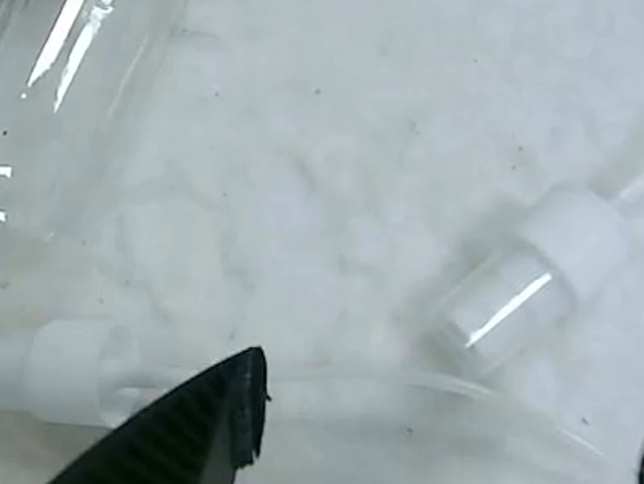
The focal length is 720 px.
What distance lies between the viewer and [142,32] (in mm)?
195

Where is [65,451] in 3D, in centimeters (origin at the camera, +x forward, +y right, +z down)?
(15.9, -5.7, 4.6)

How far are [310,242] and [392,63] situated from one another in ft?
0.170

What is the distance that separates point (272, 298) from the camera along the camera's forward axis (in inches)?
6.56

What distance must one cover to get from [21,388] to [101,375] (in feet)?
0.062

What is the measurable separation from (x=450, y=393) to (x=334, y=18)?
10.1 centimetres

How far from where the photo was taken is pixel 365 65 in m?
0.186

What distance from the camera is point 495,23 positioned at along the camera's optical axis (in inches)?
7.36

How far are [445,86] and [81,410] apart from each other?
0.375 ft

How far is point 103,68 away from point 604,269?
134 mm

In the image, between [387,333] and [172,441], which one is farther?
[387,333]

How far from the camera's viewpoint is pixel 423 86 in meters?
0.182

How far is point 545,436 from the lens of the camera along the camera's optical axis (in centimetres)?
15.2

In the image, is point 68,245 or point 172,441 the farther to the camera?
point 68,245

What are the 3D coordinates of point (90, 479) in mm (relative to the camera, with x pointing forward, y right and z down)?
(95, -31, 32)

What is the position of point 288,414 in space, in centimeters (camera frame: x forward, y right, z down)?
(15.8, -0.7, 3.8)

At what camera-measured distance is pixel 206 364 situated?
16.3 cm

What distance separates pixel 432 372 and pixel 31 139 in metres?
0.117

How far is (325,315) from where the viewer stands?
16.4 cm

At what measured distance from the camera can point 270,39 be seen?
191 millimetres

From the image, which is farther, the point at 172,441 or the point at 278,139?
the point at 278,139
